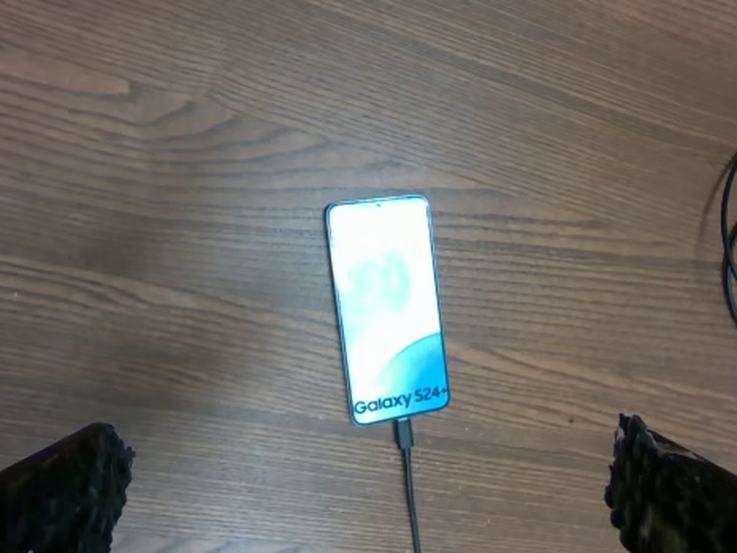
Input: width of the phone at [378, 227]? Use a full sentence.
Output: The phone at [378, 227] has a width of 0.074 metres.
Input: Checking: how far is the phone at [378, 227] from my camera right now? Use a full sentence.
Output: The camera sees the phone at [378, 227] at a depth of 0.361 metres.
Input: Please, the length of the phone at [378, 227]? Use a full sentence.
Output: Physically, the phone at [378, 227] is about 0.156 metres in length.
